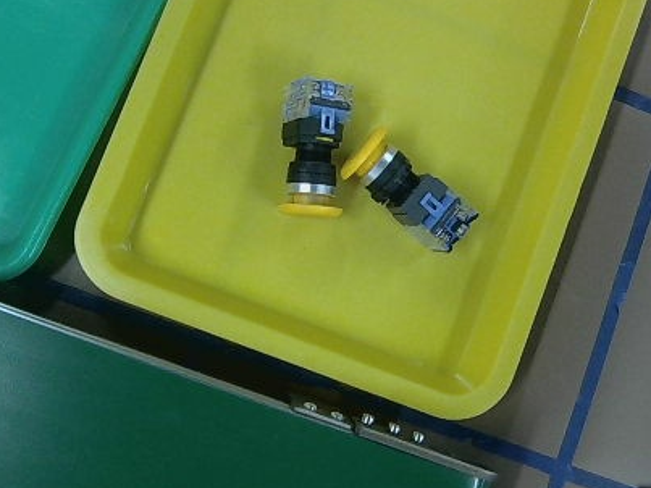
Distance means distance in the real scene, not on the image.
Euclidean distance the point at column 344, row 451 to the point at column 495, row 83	24.5 centimetres.
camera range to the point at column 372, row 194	44.1 centimetres.
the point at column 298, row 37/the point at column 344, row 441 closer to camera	The point at column 344, row 441.
